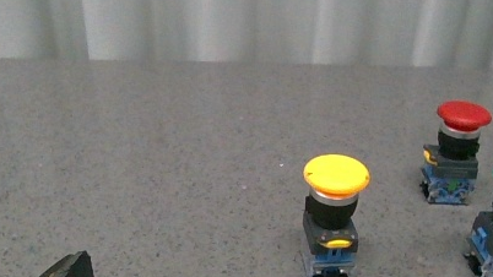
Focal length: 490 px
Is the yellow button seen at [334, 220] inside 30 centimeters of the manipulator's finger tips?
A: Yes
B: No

A

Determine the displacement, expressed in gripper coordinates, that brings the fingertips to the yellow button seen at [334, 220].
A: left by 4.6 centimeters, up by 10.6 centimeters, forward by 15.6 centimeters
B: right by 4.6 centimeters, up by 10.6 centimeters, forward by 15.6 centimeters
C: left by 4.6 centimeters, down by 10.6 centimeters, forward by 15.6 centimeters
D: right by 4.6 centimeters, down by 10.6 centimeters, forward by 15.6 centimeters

D

